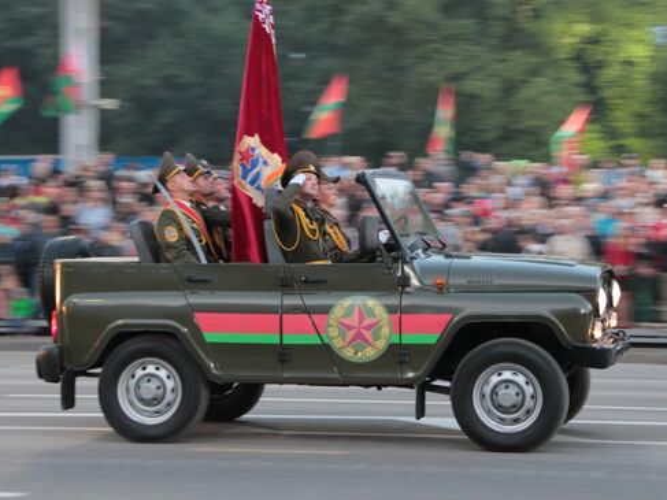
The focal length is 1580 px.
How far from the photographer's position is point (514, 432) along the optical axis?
10203 millimetres

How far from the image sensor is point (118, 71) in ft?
141

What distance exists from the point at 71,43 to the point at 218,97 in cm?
1800

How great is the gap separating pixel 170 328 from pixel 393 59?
28887mm

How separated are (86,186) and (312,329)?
1065cm

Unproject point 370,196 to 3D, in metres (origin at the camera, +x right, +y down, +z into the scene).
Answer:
(0.25, -0.36, 10.59)

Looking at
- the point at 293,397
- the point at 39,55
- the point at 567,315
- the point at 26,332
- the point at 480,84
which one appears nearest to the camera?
the point at 567,315

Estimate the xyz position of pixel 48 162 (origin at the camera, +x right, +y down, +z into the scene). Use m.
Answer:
(-4.02, -1.24, 22.35)

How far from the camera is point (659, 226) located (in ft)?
59.9

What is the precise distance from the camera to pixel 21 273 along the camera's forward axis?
1989 cm

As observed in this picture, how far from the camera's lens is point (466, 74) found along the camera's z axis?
37749 mm

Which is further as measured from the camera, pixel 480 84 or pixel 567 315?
pixel 480 84

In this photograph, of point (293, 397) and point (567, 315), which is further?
point (293, 397)

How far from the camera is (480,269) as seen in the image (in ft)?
34.0

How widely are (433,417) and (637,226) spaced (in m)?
6.87

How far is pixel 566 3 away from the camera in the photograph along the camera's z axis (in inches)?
1662

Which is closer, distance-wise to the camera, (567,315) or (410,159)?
(567,315)

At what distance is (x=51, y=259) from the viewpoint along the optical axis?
11243 millimetres

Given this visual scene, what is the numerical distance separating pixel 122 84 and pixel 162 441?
32.9 m

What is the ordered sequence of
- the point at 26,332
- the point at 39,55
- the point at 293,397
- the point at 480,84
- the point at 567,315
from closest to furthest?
the point at 567,315
the point at 293,397
the point at 26,332
the point at 480,84
the point at 39,55

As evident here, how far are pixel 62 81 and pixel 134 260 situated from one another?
1294 cm

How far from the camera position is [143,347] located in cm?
1070

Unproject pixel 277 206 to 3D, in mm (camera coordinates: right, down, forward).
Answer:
(-373, -291, 10516)
